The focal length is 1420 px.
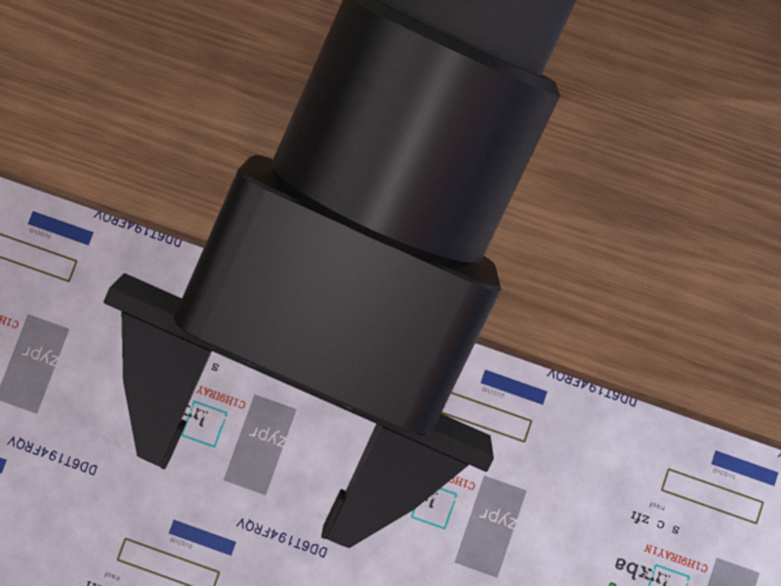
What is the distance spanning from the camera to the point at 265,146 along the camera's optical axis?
34.06 inches

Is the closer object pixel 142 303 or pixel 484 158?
pixel 484 158

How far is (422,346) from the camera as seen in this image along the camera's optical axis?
43.0cm

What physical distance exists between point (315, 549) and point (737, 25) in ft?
3.026

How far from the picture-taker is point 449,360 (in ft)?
1.419

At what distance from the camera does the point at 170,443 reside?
1.514ft

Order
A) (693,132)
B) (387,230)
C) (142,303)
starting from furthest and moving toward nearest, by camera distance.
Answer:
(693,132) → (142,303) → (387,230)

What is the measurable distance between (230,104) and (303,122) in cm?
45.4

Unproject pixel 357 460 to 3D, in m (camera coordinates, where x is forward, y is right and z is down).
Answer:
(1.630, -0.038, 0.193)

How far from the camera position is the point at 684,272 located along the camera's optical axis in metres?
0.857

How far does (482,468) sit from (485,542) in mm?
1190

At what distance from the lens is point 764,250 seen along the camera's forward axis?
0.859 metres

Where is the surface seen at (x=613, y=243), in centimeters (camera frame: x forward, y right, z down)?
(85.9, 13.5, -3.0)

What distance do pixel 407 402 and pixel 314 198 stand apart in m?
0.070

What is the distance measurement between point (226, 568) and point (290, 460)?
0.465ft

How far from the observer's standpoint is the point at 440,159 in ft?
1.340

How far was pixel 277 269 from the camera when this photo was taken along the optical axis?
1.397ft

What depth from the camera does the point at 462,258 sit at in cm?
42.7

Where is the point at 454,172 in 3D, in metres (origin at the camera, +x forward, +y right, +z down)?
(0.411, 0.019, -0.035)

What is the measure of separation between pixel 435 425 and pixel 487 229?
0.069m

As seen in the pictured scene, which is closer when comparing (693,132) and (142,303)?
(142,303)

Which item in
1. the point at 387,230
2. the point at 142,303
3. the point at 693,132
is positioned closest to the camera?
the point at 387,230

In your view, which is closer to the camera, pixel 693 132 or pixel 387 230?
pixel 387 230
